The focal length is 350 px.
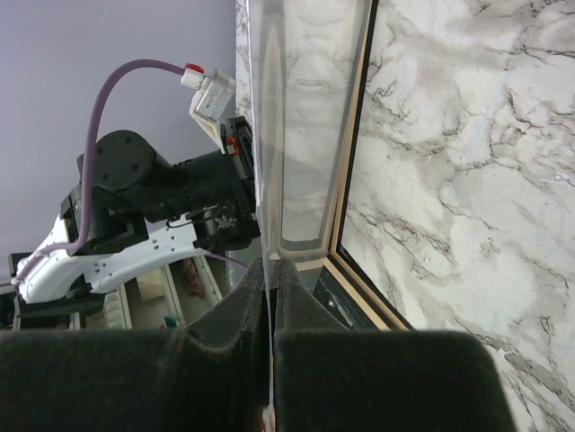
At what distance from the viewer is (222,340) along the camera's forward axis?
6.7 centimetres

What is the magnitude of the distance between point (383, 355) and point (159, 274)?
9.798ft

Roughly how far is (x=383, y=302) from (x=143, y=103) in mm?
577

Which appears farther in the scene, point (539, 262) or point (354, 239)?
point (354, 239)

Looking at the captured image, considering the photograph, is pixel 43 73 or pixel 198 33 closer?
pixel 43 73

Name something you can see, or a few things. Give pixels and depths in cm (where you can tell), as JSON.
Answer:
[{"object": "thin clear pane", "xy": [301, 135]}, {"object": "wooden rail", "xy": [340, 207], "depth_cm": 43.3}]

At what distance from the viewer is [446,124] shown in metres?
0.28

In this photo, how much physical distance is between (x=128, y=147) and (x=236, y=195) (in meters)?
0.12

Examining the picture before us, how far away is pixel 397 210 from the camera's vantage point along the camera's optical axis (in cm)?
35.1

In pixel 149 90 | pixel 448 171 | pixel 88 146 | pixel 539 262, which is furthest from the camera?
pixel 149 90

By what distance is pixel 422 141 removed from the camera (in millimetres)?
301

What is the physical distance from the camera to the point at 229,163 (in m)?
0.37

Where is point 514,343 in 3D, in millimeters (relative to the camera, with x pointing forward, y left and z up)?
(265, -171, -95)

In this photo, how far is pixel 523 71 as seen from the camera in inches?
8.53

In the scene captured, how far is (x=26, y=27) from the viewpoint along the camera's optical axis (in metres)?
0.54

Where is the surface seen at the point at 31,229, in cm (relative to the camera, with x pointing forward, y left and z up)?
(72.4, 53.6, -2.3)

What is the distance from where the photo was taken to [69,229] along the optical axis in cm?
39.6

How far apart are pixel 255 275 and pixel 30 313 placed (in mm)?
537
